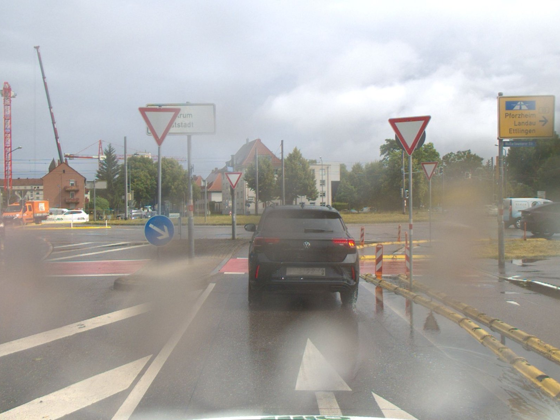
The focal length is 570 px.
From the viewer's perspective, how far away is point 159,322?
7477 mm

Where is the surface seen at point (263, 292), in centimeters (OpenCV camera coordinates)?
(-25, 118, 842)

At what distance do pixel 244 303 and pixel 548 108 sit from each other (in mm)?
11094

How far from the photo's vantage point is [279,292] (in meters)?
8.35

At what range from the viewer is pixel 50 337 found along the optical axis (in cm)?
684

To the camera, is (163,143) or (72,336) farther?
(163,143)

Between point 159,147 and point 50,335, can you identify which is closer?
point 50,335

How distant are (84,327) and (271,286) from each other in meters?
2.64

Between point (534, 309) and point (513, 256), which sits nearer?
point (534, 309)

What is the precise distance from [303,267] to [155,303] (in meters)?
2.43

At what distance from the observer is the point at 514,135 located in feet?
50.2

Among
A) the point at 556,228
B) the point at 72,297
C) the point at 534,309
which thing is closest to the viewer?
the point at 534,309

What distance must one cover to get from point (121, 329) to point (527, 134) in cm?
1240

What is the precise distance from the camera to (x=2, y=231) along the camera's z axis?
117ft

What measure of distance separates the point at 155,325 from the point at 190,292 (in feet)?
9.21

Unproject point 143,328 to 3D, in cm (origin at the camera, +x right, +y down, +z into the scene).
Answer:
(-171, 141, 709)

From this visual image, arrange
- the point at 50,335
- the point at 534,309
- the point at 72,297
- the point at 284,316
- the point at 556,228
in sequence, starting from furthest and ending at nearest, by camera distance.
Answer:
the point at 556,228
the point at 72,297
the point at 534,309
the point at 284,316
the point at 50,335

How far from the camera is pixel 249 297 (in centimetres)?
838

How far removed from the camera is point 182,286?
34.9 ft

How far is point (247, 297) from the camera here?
841 cm

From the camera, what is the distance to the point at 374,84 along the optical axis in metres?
11.2

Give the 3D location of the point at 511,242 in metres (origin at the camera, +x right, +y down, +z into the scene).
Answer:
(8.78, 1.17, 21.49)

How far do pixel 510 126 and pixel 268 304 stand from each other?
10.0 m
